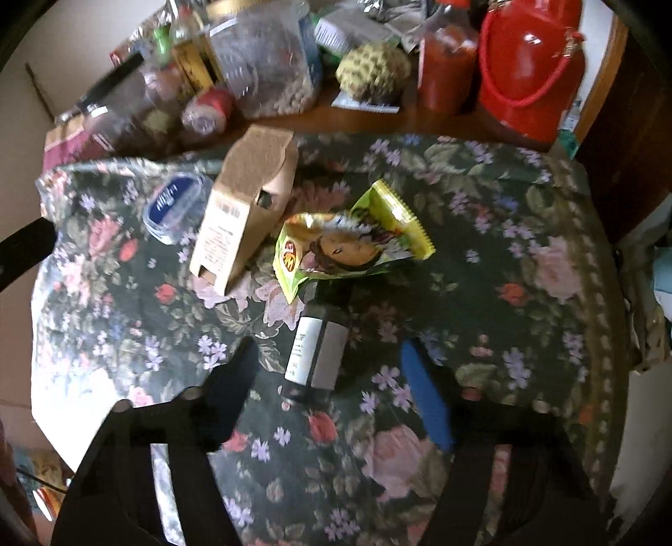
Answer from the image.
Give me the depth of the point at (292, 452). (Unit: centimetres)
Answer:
12.9 centimetres.
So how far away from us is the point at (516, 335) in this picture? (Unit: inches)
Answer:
5.2 inches.
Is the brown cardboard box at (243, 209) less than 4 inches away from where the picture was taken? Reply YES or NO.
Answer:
NO.
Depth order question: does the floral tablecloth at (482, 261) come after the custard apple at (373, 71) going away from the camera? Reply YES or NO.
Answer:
NO.
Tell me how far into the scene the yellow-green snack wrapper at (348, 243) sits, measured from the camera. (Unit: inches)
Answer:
5.8 inches.
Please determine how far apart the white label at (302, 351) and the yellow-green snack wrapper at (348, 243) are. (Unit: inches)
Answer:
2.5 inches.
